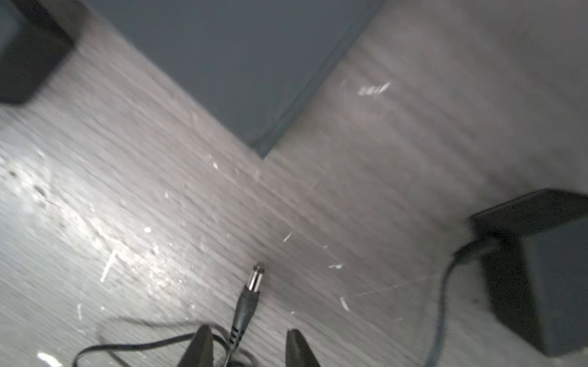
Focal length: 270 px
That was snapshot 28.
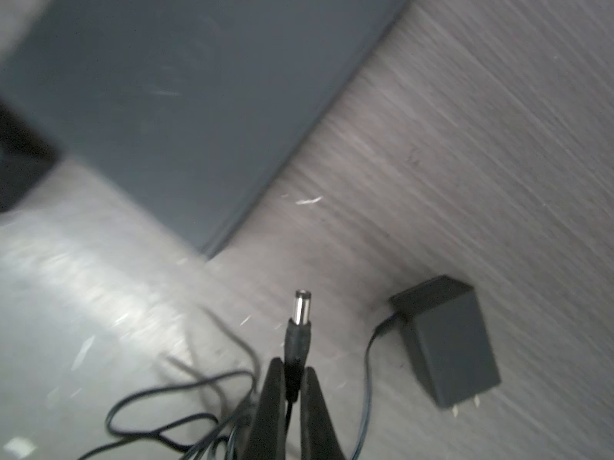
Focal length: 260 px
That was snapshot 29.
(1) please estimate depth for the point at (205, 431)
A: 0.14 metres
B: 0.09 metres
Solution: A
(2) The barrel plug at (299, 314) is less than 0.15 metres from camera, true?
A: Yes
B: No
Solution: A
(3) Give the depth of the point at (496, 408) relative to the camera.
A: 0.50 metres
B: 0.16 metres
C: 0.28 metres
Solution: B
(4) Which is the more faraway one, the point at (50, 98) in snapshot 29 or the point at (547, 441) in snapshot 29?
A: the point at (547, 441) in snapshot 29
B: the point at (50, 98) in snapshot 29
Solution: A
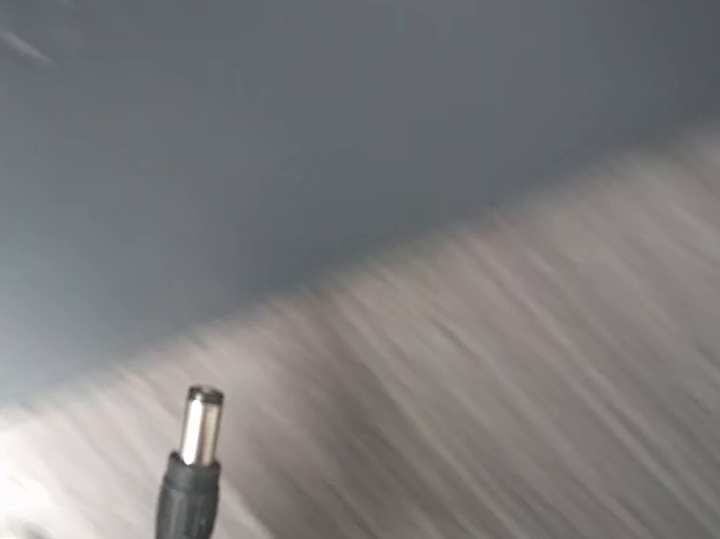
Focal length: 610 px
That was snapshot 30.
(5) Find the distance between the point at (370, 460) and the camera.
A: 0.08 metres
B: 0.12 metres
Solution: B
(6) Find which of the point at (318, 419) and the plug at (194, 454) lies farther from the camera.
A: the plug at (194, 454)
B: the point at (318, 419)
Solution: B
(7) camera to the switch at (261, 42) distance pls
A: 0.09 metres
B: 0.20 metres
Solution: A
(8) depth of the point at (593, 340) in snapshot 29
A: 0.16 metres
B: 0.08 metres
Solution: A
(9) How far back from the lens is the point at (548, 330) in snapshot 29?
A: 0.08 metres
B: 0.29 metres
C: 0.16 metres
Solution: C
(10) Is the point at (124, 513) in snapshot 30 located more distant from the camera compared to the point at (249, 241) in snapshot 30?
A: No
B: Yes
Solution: B
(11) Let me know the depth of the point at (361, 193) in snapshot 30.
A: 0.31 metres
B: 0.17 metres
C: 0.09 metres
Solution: C
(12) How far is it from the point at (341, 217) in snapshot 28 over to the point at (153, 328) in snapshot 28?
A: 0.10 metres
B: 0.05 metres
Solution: A
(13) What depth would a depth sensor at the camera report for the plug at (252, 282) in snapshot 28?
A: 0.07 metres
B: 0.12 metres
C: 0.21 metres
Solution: B
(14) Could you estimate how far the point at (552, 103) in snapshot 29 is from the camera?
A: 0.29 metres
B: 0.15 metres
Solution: B
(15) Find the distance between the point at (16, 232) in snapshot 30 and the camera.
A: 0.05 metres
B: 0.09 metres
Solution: B
